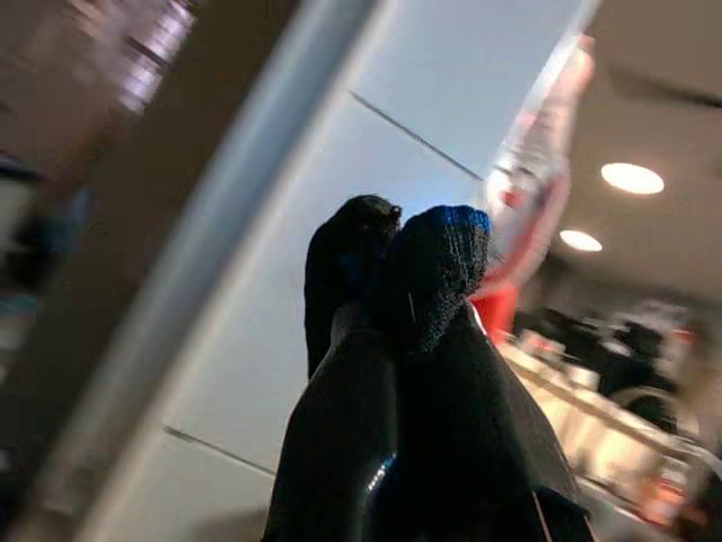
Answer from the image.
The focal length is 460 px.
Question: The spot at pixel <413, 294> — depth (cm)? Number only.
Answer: 7.2

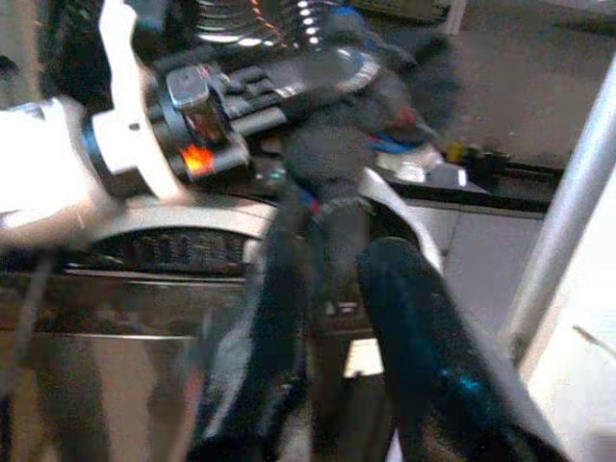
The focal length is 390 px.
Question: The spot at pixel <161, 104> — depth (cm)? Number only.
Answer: 15.8

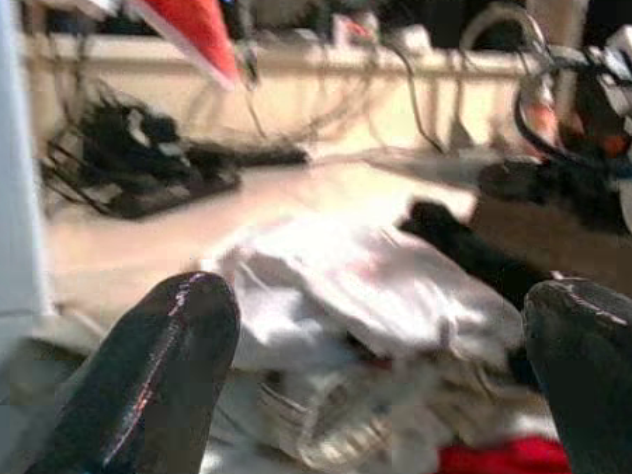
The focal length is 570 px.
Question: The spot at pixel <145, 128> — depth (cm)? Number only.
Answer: 82.3

